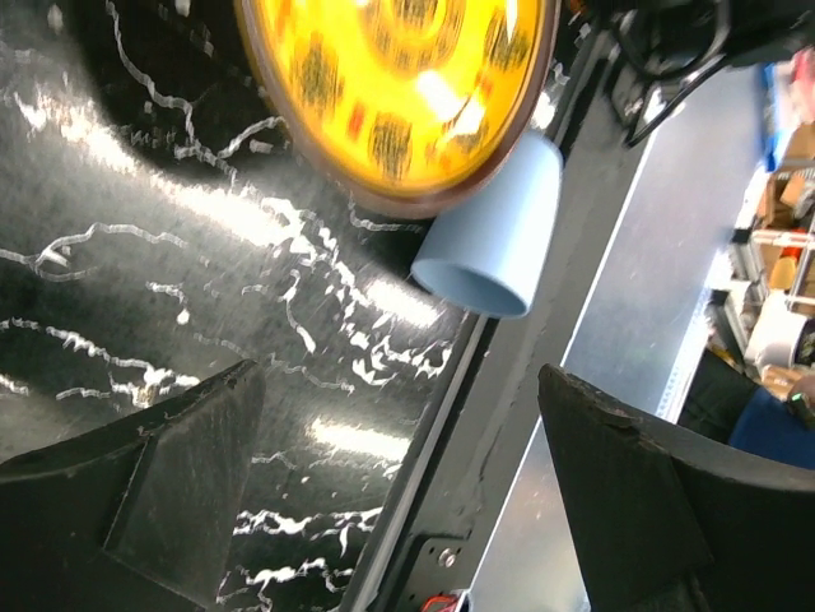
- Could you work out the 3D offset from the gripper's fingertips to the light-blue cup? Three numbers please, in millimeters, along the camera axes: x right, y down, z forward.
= [48, -62, 134]
